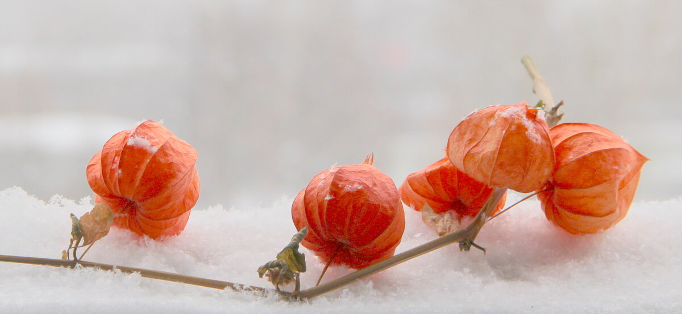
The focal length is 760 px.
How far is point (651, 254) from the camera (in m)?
0.32
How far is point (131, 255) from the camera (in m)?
0.31
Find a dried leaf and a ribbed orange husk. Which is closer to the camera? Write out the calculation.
Dried leaf: pixel (294, 253), depth ≈ 26.9 cm
Ribbed orange husk: pixel (146, 179), depth ≈ 30.8 cm
Comparison: 26.9 < 30.8
Closer: dried leaf
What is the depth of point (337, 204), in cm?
28.8
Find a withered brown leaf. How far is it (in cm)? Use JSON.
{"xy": [96, 224], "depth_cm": 29.2}
